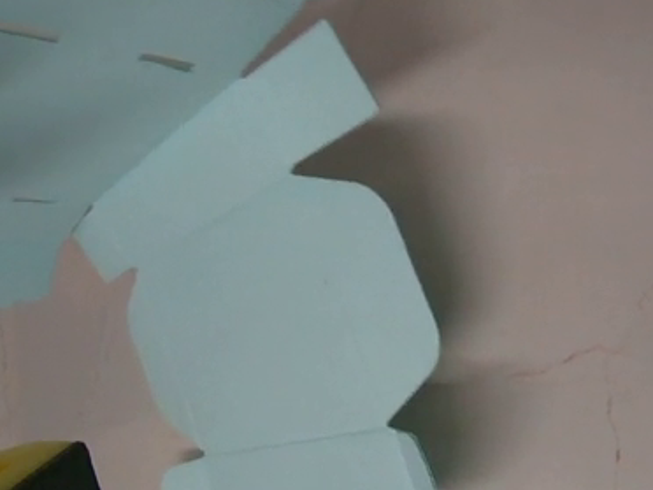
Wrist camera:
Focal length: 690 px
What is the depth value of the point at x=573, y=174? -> around 8.9 in
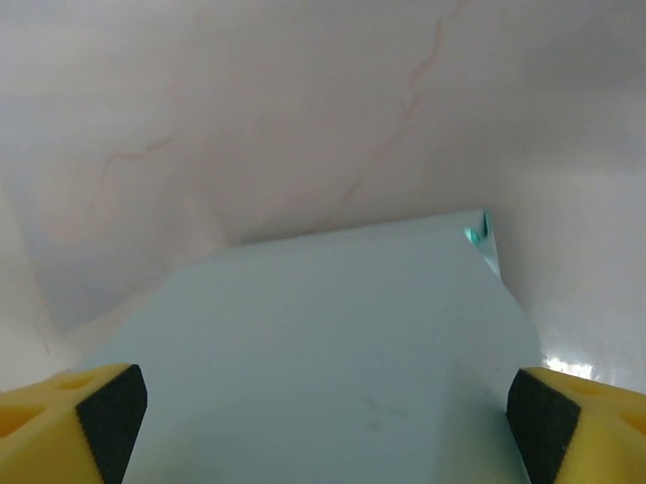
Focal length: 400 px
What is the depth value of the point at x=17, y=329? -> around 18.3 in
